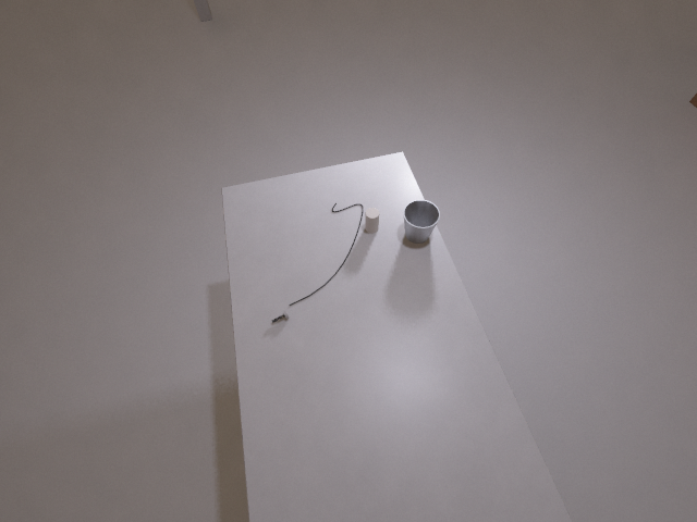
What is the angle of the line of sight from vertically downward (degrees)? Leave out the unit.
31

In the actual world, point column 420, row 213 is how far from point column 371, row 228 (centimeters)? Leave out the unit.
12.5

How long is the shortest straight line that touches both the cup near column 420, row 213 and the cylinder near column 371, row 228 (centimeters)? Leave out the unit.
5.8

